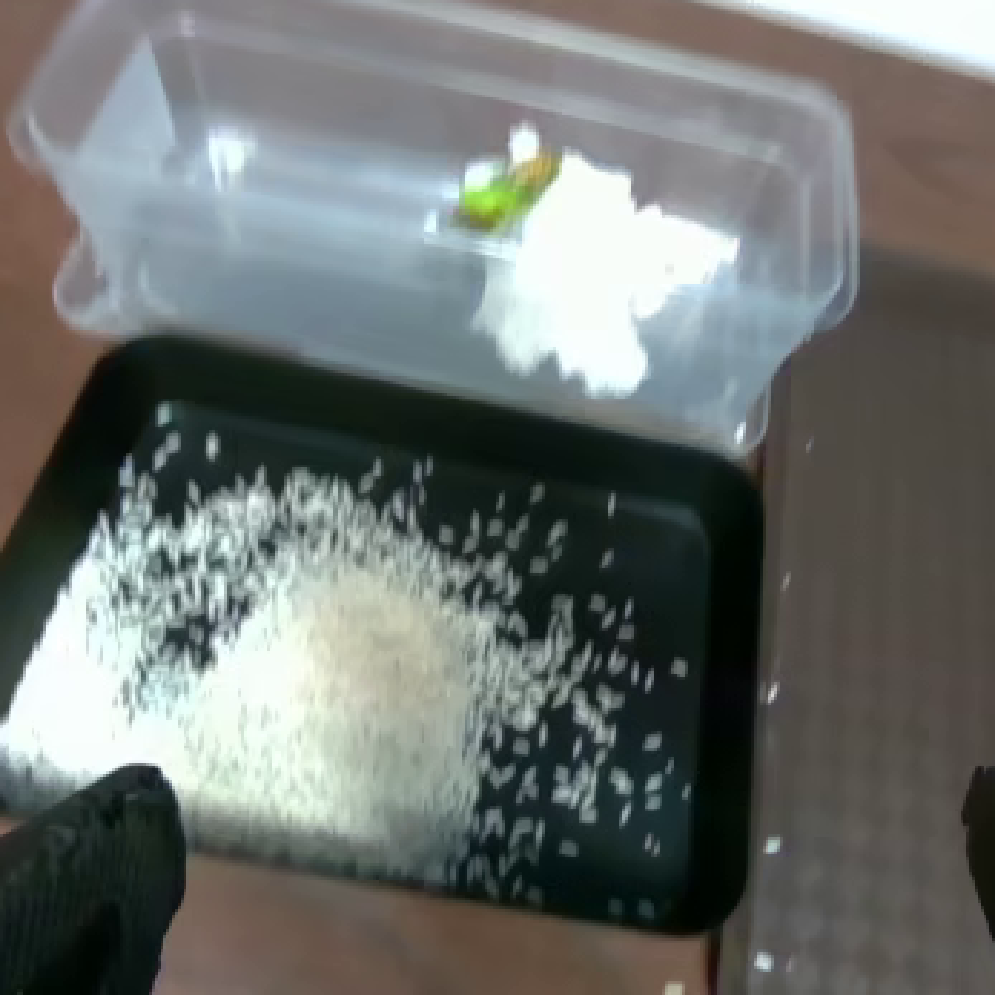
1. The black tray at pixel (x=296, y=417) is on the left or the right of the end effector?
Easy: left.
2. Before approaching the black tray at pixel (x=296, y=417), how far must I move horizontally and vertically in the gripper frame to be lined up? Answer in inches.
The gripper should go 4.6 in left and 3.1 in down.
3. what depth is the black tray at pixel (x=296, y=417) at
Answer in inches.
Somewhere near 15.6 in.
